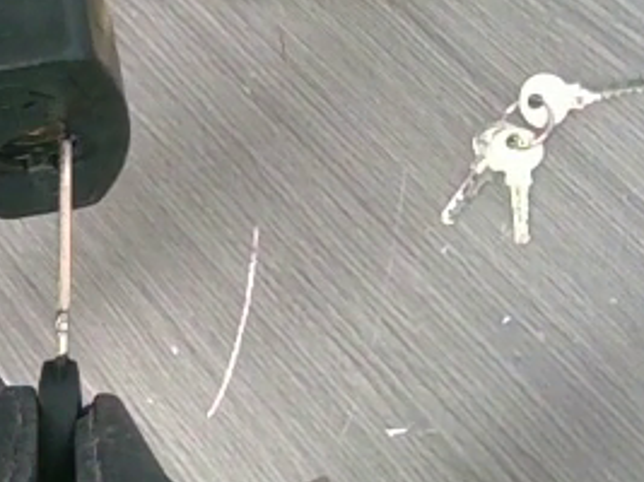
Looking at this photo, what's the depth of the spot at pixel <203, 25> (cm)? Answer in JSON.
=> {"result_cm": 46}
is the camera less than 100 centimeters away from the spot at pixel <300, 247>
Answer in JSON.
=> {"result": true}
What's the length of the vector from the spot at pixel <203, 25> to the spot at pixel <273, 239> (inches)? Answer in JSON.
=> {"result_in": 4}
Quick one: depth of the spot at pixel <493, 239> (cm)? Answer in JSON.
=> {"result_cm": 42}
